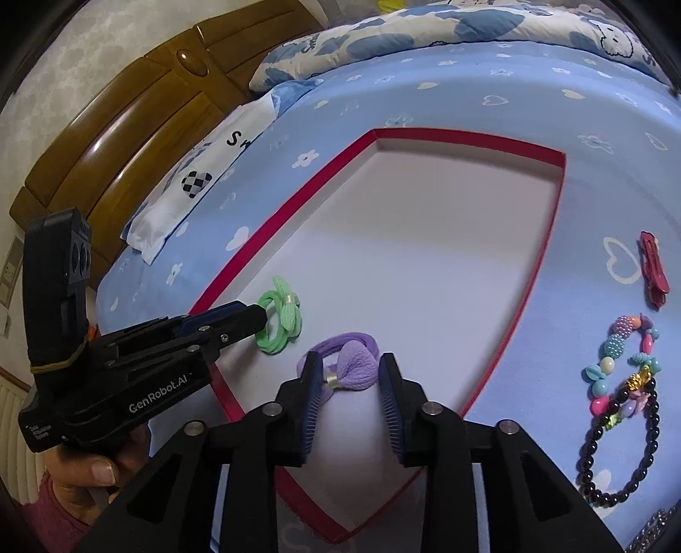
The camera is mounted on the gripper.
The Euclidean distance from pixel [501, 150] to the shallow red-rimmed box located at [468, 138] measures 33 millimeters.
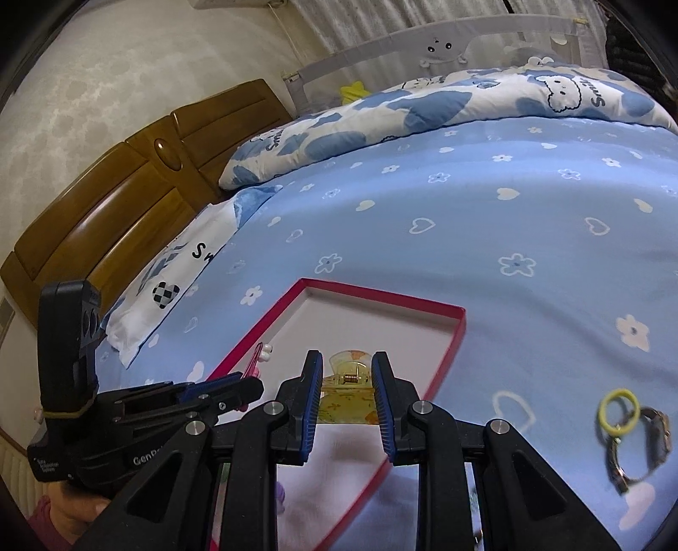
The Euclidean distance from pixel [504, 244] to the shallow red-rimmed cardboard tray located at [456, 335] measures 145 millimeters.
